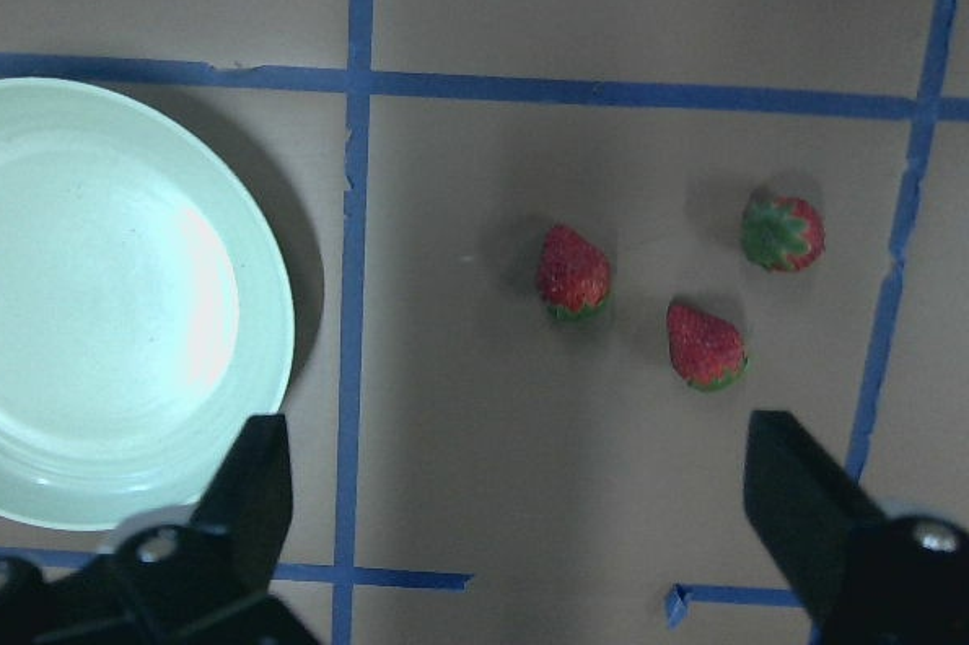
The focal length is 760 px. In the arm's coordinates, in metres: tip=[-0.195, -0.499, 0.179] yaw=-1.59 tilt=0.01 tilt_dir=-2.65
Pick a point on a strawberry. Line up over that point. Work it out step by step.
Strawberry: at (572, 279)
Spot straight below the gripper: (493, 250)
Offset right in the picture ≈ 0.031 m
Offset up in the picture ≈ -0.006 m
Picture right, in the arm's axes = (cos(yaw), sin(yaw)) = (cos(-1.59), sin(-1.59)) = (-0.019, -1.000)
Picture up, in the arm's axes = (-sin(yaw), cos(yaw)) = (1.000, -0.019)
Move = offset right × picture right + offset up × picture up = 0.031 × (-0.019, -1.000) + (-0.006) × (1.000, -0.019) = (-0.007, -0.031) m
Goal = tip + move = (-0.195, -0.499) + (-0.007, -0.031) = (-0.202, -0.530) m
Length of the move = √((-0.007)² + (-0.031)²) = 0.032 m
Lined up before moving (within 0.02 m)? 0.032 ≥ 0.02, so no
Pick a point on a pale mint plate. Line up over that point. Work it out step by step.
Pale mint plate: at (109, 302)
Spot straight below the gripper: (493, 250)
Offset right in the picture ≈ -0.168 m
Offset up in the picture ≈ -0.019 m
Picture right, in the arm's axes = (cos(yaw), sin(yaw)) = (cos(-1.59), sin(-1.59)) = (-0.019, -1.000)
Picture up, in the arm's axes = (-sin(yaw), cos(yaw)) = (1.000, -0.019)
Move = offset right × picture right + offset up × picture up = -0.168 × (-0.019, -1.000) + (-0.019) × (1.000, -0.019) = (-0.016, 0.168) m
Goal = tip + move = (-0.195, -0.499) + (-0.016, 0.168) = (-0.211, -0.331) m
Length of the move = √((-0.016)² + 0.168²) = 0.169 m
Lined up before moving (within 0.02 m)? 0.169 ≥ 0.02, so no
